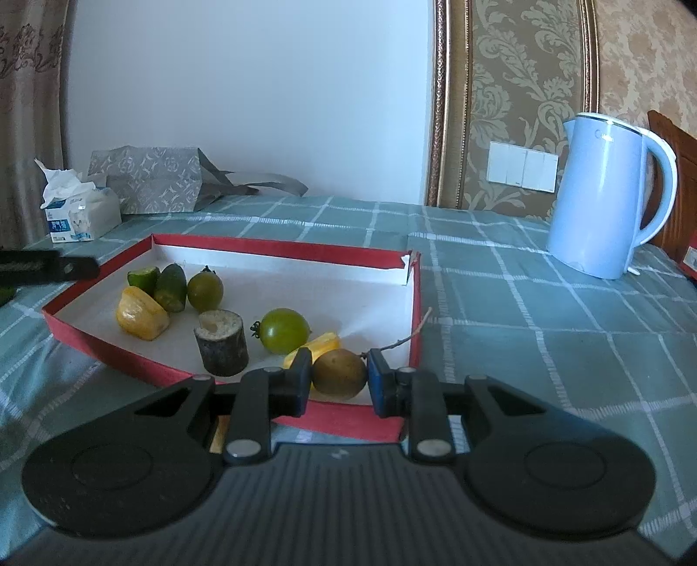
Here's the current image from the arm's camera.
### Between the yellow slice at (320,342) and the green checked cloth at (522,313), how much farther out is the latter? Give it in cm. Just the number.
8.0

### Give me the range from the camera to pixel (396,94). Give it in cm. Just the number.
66.5

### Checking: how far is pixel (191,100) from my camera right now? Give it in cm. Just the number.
73.0

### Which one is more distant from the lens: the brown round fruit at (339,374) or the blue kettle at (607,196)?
blue kettle

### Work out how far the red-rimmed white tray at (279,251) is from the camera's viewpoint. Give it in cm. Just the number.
33.9

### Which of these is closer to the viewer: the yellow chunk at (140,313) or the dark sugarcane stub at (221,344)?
dark sugarcane stub

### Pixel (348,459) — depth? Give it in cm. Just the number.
5.3

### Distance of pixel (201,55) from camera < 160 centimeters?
yep

